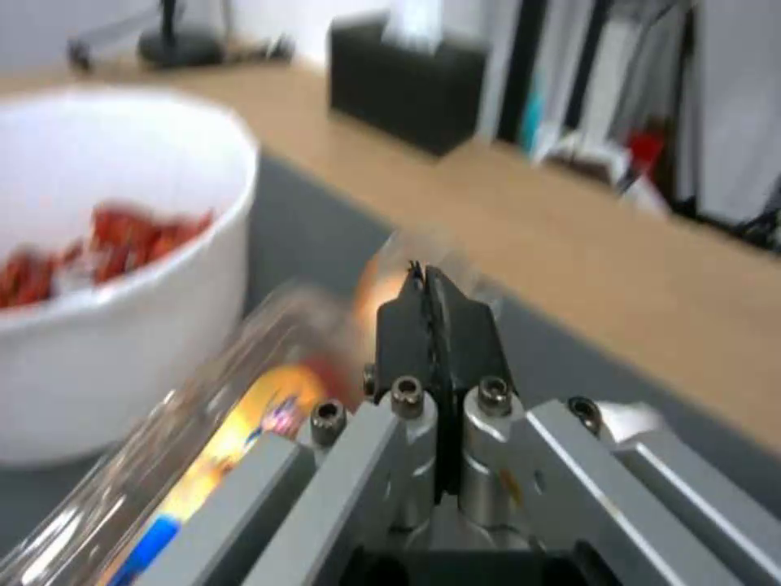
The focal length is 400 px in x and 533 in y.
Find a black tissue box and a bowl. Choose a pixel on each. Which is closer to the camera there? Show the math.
Black tissue box: pixel (399, 86), depth ~ 55.0 cm
Bowl: pixel (114, 269), depth ~ 28.6 cm
Comparison: 28.6 < 55.0
Closer: bowl
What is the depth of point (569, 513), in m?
0.07
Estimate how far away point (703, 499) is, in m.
0.06
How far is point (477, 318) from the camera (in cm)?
11.5
